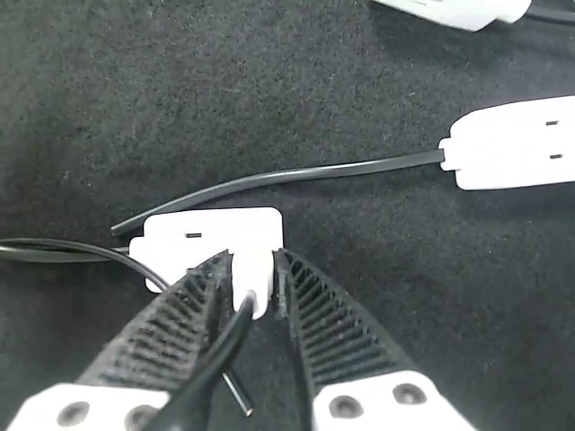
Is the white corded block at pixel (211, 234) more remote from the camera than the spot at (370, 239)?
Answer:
nope
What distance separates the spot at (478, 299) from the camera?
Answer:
The z-distance from the camera to the spot at (478, 299) is 15.7 cm.
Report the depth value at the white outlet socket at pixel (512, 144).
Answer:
The white outlet socket at pixel (512, 144) has a depth from the camera of 14.2 cm.
